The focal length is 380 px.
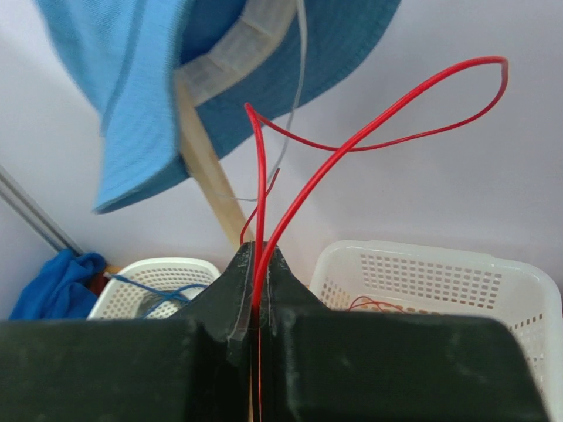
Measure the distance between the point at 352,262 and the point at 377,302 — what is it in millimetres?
83

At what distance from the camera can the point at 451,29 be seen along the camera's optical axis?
12.80 inches

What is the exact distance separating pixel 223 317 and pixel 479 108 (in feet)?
1.229

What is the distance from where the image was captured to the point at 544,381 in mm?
387

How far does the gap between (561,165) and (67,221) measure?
0.803m

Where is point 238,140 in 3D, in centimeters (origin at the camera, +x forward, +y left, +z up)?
(31.9, 3.7, 6.0)

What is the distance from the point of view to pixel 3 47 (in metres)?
0.453

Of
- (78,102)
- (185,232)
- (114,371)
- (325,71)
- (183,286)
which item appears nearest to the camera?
(114,371)

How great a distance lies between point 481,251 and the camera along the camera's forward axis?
0.509 m

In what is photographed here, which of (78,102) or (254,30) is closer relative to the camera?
(254,30)

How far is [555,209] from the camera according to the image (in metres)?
0.434

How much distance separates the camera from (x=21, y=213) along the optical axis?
0.721 m

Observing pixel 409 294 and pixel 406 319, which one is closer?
pixel 406 319

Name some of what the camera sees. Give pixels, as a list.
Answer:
- thin red wire (345, 149)

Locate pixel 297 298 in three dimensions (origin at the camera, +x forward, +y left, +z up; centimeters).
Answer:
(9.0, -0.4, -2.1)

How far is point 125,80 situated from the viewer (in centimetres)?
18.4

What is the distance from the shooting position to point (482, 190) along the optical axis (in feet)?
1.437

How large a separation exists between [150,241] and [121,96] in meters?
0.567
